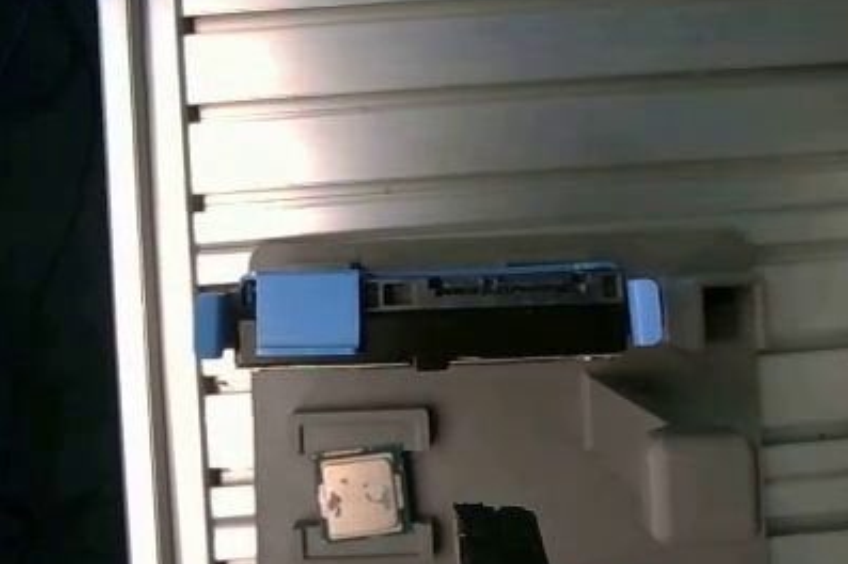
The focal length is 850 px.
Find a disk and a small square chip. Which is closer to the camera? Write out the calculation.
Disk: at (462, 310), depth ~ 21.6 cm
Small square chip: at (357, 488), depth ~ 34.7 cm
Depths: 21.6 < 34.7
Closer to the camera: disk
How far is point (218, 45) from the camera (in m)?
0.375
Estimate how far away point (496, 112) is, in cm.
37.5
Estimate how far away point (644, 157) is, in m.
0.375
